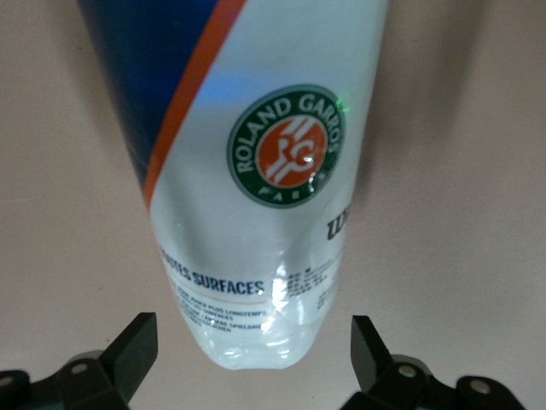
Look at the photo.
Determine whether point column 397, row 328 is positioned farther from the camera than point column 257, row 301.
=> Yes
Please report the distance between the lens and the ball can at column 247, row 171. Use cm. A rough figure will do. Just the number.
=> 7
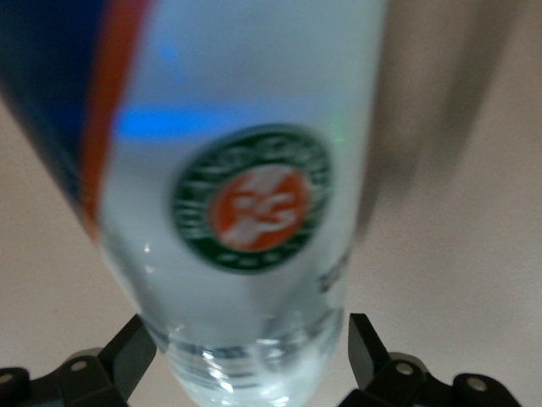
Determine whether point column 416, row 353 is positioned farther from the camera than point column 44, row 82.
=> Yes
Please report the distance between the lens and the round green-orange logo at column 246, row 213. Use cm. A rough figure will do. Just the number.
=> 11
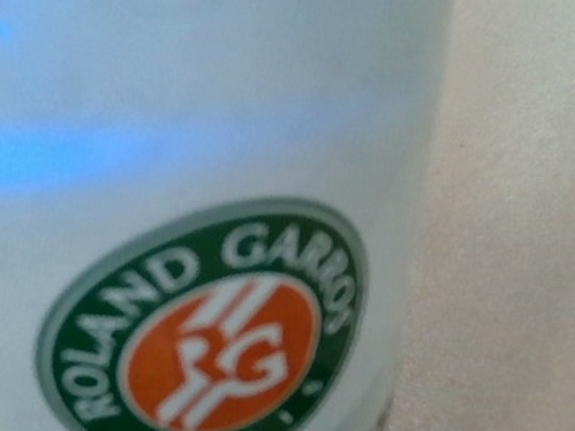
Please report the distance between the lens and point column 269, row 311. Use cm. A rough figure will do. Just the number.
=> 7
